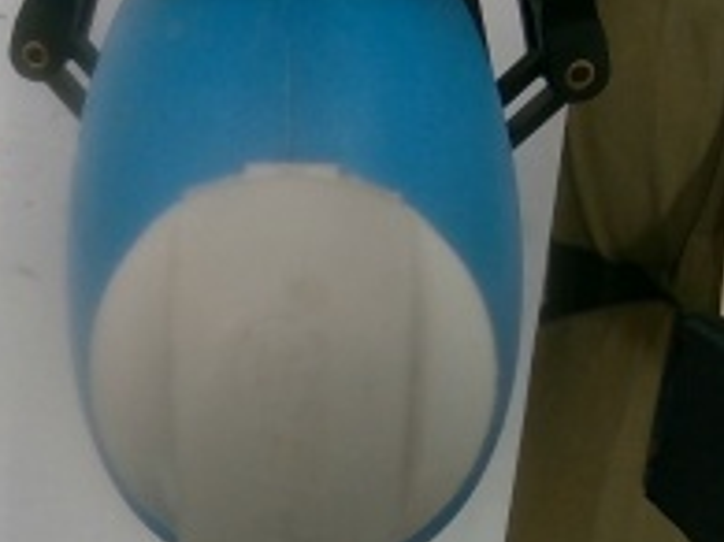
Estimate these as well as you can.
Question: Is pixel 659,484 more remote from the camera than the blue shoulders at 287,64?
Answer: yes

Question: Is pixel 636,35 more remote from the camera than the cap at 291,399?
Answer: yes

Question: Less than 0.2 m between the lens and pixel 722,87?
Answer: no

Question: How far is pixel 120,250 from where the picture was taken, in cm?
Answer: 6.5 cm

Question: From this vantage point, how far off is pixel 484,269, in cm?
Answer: 7.5 cm

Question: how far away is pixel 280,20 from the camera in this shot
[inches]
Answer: 2.8 in

